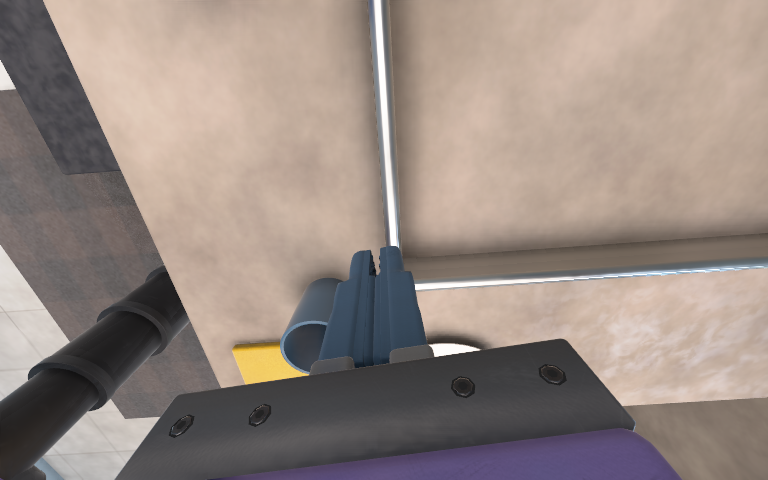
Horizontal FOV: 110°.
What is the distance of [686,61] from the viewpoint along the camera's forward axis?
282 millimetres

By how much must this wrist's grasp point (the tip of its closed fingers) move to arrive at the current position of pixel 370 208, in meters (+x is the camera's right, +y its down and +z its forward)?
(-0.015, -0.057, 0.190)

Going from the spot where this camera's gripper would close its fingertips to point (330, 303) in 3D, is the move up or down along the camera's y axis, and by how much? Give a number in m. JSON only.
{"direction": "down", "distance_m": 0.060}

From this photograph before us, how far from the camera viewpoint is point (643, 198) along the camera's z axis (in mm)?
342

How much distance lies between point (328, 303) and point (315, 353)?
79 millimetres

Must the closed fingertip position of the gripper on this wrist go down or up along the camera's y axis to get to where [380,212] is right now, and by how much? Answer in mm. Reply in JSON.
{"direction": "up", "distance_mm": 52}

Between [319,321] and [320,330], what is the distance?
0.104 metres

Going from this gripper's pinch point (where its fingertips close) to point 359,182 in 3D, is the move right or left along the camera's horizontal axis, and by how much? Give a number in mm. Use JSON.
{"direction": "left", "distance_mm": 28}

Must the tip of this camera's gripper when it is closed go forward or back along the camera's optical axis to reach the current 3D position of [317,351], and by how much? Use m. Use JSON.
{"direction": "forward", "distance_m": 0.203}

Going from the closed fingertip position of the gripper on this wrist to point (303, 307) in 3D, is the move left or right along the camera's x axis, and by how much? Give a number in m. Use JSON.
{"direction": "left", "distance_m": 0.094}

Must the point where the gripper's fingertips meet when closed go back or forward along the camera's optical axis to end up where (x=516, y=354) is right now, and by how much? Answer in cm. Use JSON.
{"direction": "back", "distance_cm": 9.3}

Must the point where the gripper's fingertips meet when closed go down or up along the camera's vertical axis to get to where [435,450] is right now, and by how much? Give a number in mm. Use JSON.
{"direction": "down", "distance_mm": 19}

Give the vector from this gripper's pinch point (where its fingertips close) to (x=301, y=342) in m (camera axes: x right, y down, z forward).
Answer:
(-0.105, 0.116, 0.199)

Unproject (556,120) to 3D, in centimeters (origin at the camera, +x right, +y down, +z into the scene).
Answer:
(19.3, -13.4, 30.4)

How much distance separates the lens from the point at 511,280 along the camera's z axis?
318 millimetres

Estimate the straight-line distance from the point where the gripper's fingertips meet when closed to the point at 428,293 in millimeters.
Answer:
260

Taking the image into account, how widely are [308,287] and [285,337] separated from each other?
3.23 inches

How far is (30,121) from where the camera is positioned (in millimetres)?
1069

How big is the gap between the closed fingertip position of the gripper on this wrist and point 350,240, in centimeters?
21.2

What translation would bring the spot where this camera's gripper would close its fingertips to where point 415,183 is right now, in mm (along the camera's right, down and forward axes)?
(40, -86, 178)
